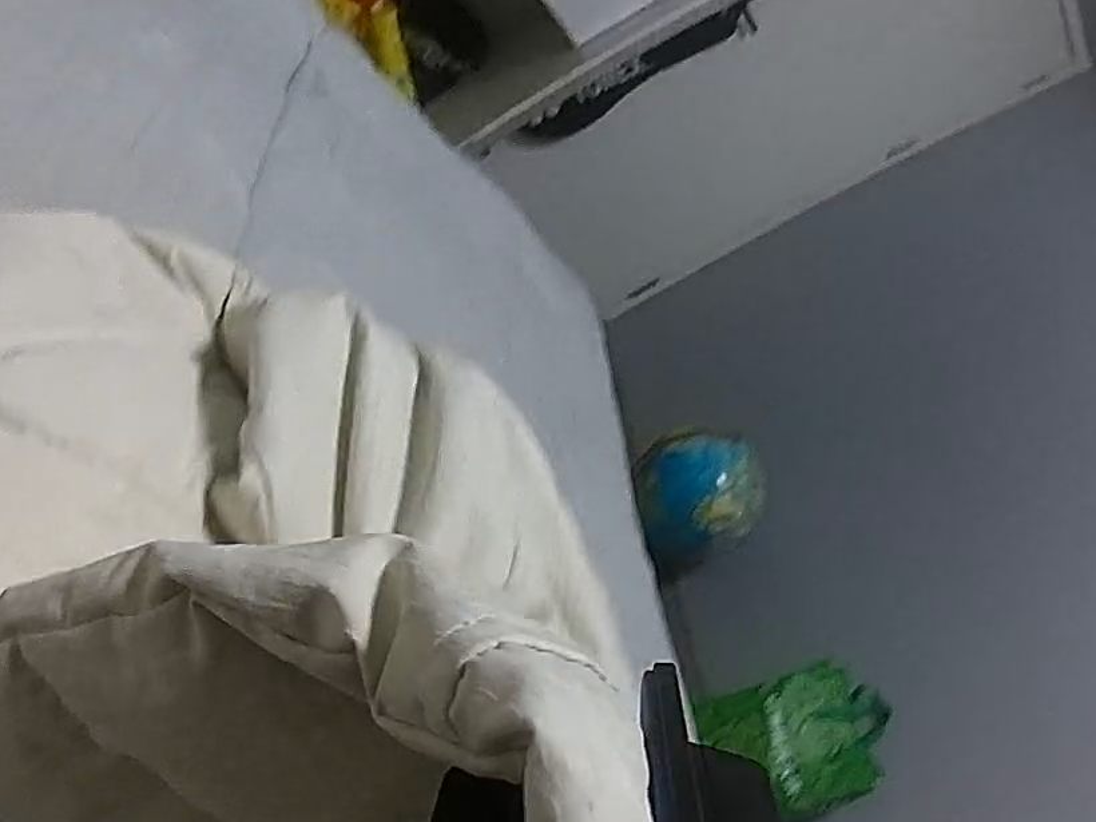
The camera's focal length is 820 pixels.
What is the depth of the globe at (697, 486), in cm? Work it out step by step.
Real span ≈ 25.0 cm
Endpoints: (680, 434), (717, 545)
Span in pixels = √((717 - 680)² + (545 - 434)²) = 117 px
Distance = focal length · real span / span in pixels = 820 · 25.0 / 117 = 175.2 cm
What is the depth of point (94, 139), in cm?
38.4
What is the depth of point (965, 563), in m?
1.631
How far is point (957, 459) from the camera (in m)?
1.754
